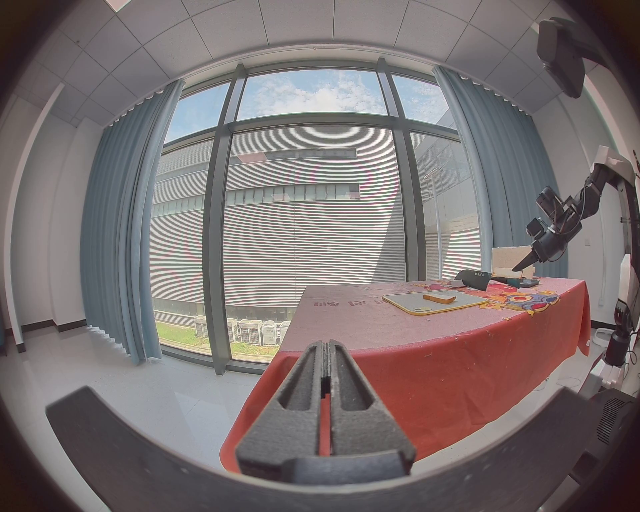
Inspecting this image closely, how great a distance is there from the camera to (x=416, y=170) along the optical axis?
1088mm

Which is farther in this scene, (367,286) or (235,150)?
(235,150)

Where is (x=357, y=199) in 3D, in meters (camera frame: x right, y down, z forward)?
(0.267, -0.402, 1.206)

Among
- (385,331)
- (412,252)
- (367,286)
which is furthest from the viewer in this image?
(412,252)

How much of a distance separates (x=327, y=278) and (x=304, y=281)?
160 mm

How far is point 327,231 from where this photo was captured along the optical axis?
1214 millimetres

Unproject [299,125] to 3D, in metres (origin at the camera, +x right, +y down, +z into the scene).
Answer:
(-0.161, -1.052, 1.205)

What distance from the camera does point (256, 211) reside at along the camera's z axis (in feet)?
4.029

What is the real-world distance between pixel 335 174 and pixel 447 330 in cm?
121.4

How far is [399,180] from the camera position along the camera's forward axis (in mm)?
1198

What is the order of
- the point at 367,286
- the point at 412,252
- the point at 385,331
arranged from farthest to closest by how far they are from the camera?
the point at 412,252, the point at 367,286, the point at 385,331

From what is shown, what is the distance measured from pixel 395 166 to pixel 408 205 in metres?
0.336

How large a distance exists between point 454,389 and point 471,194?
1593 mm

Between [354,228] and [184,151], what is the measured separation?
1.657m

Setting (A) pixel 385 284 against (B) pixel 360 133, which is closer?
(A) pixel 385 284

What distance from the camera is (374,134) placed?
120.0 centimetres

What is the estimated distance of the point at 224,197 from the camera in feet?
4.039

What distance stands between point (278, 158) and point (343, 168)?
1.662 ft

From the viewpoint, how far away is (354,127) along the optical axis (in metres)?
1.205

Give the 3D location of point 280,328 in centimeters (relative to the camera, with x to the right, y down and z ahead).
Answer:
(-28.8, 53.6, 122.4)

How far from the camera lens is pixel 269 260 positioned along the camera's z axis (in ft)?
4.022

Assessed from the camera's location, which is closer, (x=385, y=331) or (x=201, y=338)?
(x=385, y=331)

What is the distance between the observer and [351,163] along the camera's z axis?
1.206 metres
